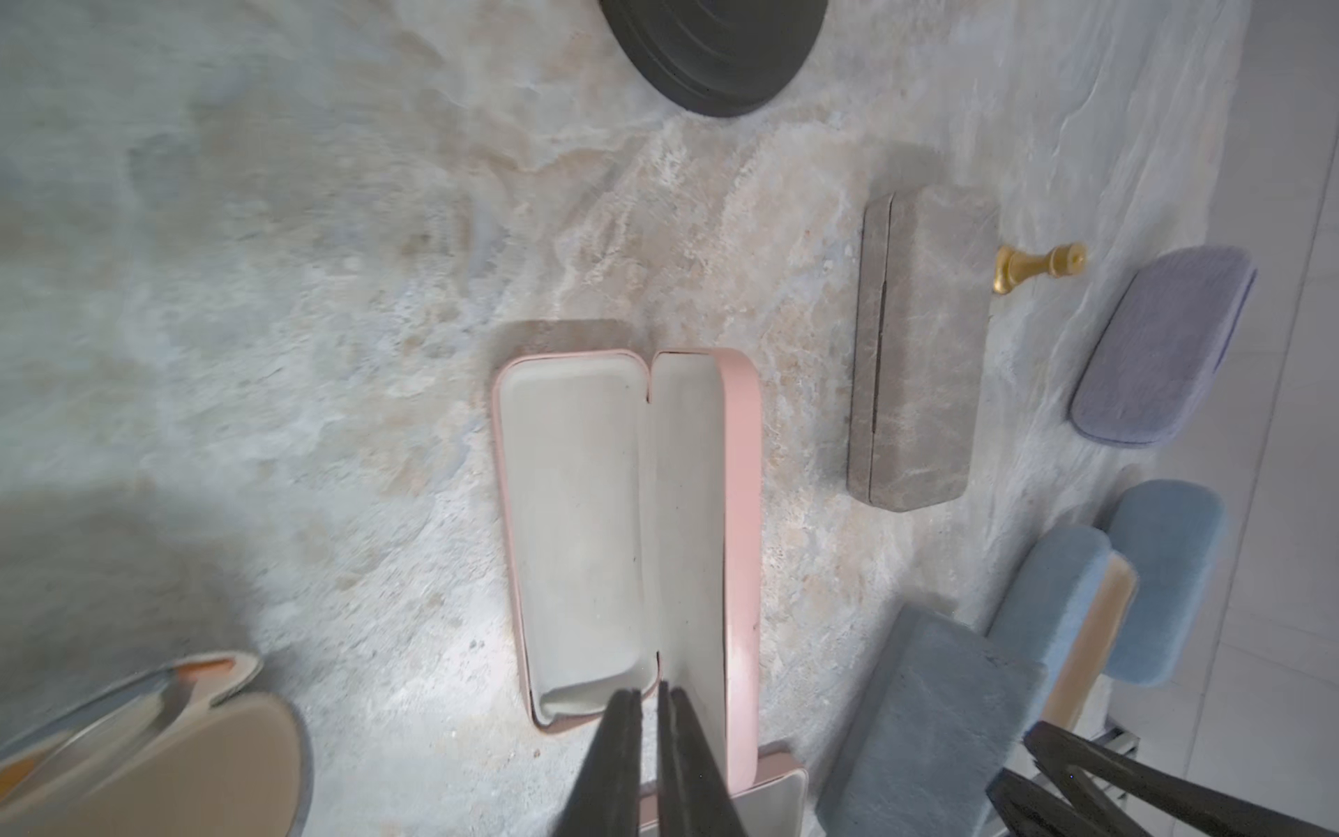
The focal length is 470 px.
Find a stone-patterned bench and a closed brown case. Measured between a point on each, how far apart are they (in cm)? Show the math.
Stone-patterned bench: pixel (290, 324), depth ~ 16.1 cm
Closed brown case: pixel (921, 347), depth ~ 24.2 cm
Offset in the image plane ~ 26.5 cm
Depth offset = 24.2 - 16.1 = 8.1 cm
Distance = sqrt(offset in the image plane**2 + depth offset**2) = sqrt(26.5**2 + 8.1**2) = 27.7 cm
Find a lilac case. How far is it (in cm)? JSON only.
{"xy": [1162, 344], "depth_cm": 33.2}
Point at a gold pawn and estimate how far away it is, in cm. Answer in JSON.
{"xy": [1039, 268], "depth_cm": 28.5}
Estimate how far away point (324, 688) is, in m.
0.186
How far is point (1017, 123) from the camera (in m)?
0.287
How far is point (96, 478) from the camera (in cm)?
14.8
